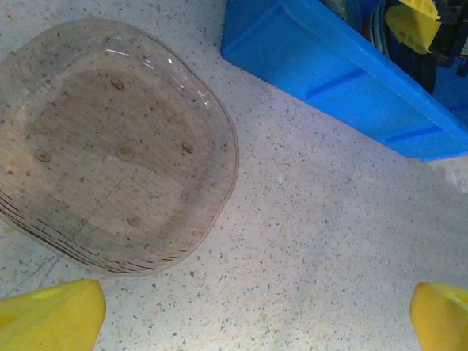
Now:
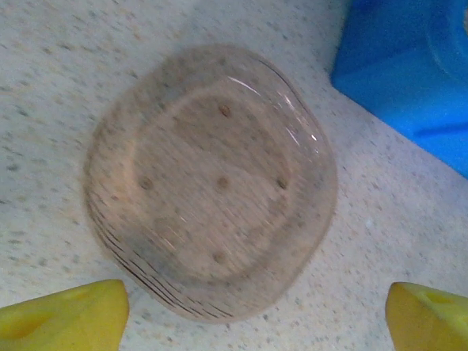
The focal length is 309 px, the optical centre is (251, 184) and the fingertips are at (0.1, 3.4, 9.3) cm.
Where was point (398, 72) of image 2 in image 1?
[268, 32]
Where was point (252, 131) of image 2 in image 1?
[149, 102]
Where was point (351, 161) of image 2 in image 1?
[253, 124]
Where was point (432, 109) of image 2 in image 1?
[310, 67]
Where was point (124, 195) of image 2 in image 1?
[20, 168]
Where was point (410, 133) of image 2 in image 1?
[303, 95]
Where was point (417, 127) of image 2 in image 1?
[306, 88]
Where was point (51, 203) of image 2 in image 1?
out of view
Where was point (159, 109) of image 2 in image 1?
[46, 85]
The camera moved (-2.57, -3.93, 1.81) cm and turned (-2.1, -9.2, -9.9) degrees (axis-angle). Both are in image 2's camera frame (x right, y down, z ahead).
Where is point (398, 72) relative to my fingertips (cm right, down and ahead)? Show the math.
Same point in image 1: (268, 32)
Lens distortion: small
With the camera's turn undone = (268, 32) rotated by (2.1, 9.2, 9.9) degrees = (348, 23)
Parallax in x = 348 - 398 = -50 px
Pixels from centre = 348 - 251 = 97 px
Depth = (focal length * move right - pixels from centre * move ahead) / parallax = (309 * (-2.57) - 97 * 1.81) / (-50) = (-794.13 - 175.57) / (-50) = -969.7 / (-50) = 19.4 cm
Right of the camera = (x - centre x) * depth / focal length = (398 - 251) * 19.4 / 309 = 9.2 cm
Down from the camera = (y - centre y) * depth / focal length = (72 - 184) * 19.4 / 309 = -7.0 cm
From the fingertips = (right, down, depth) - fingertips = (9.2, -7.0, 19.4) - (0.1, 3.4, 9.3) = (9.1, -10.4, 10.1) cm
Would the fingertips close on that exact spot? no
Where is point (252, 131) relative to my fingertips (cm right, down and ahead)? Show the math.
Same point in image 1: (149, 102)
Lens distortion: small
With the camera's turn undone = (149, 102) rotated by (2.1, 9.2, 9.9) degrees = (217, 81)
Parallax in y = 81 - 131 = -50 px
Pixels from centre = 81 - 184 = -103 px
Depth = (focal length * move down - pixels from centre * move ahead) / parallax = (309 * (-3.93) - (-103) * 1.81) / (-50) = (-1214.37 - (-186.43)) / (-50) = -1027.94 / (-50) = 20.6 cm
Right of the camera = (x - centre x) * depth / focal length = (252 - 251) * 20.6 / 309 = 0.1 cm
Down from the camera = (y - centre y) * depth / focal length = (131 - 184) * 20.6 / 309 = -3.5 cm
From the fingertips = (right, down, depth) - fingertips = (0.1, -3.5, 20.6) - (0.1, 3.4, 9.3) = (0.0, -6.9, 11.3) cm
Would the fingertips close on that exact spot? no
